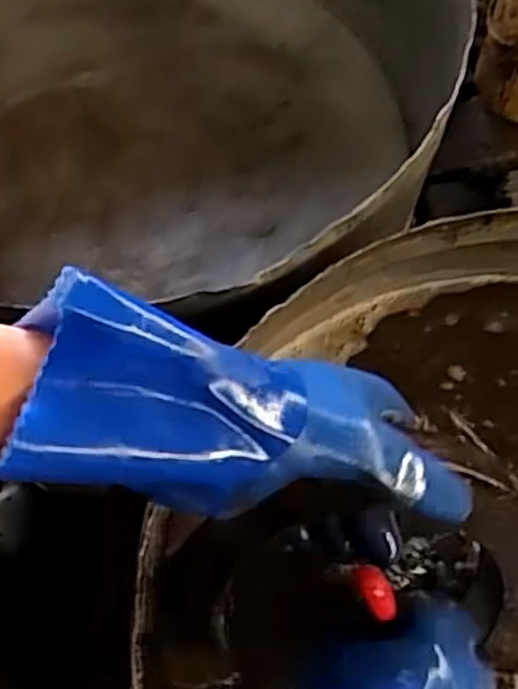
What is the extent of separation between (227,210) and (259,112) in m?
0.138

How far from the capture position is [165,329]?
0.324 metres

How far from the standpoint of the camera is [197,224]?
30.61 inches

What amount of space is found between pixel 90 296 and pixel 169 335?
0.036 meters

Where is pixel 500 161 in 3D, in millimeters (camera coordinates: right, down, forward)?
(274, -212, 982)

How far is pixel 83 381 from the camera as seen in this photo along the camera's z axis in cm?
32.5

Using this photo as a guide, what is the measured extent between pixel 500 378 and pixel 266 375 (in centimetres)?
28.8

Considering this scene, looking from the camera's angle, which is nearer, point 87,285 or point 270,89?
point 87,285

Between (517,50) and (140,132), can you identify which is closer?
(140,132)

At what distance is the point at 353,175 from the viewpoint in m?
0.753

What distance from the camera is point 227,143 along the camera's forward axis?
2.702 ft

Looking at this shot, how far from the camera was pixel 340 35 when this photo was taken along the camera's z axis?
858mm

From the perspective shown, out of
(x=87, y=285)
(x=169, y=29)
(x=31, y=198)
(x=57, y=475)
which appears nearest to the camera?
(x=87, y=285)

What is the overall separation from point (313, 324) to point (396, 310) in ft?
0.218

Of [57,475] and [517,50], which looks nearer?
[57,475]

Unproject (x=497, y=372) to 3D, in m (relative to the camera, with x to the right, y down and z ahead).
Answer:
(0.166, 0.021, 0.592)

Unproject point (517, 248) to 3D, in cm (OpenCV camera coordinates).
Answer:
(18.8, -7.1, 62.8)

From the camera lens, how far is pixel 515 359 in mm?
600

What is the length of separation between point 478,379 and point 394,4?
0.395 m

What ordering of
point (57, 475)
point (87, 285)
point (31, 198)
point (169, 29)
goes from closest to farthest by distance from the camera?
1. point (87, 285)
2. point (57, 475)
3. point (31, 198)
4. point (169, 29)

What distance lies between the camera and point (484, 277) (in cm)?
63.6

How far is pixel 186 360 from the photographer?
1.088ft

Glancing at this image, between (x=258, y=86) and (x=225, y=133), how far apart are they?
0.075m
